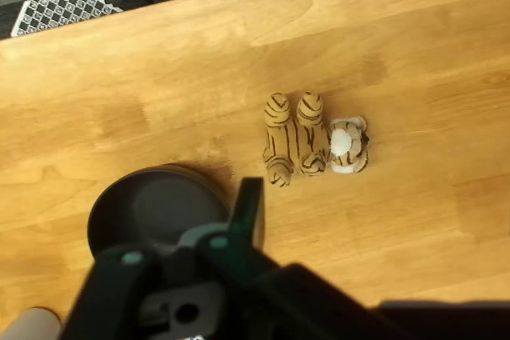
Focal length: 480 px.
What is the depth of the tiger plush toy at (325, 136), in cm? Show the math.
Physical size: about 11.8 cm
Edge pixels: (266, 140), (365, 135)
Apparent size = sqrt((365 - 266)^2 + (140 - 135)^2) = 99 px
Depth = focal length * physical size / apparent size = 480 * 11.8 / 99 = 57.2 cm
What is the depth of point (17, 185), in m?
0.618
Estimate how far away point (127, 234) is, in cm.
62.5
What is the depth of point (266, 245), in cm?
65.5
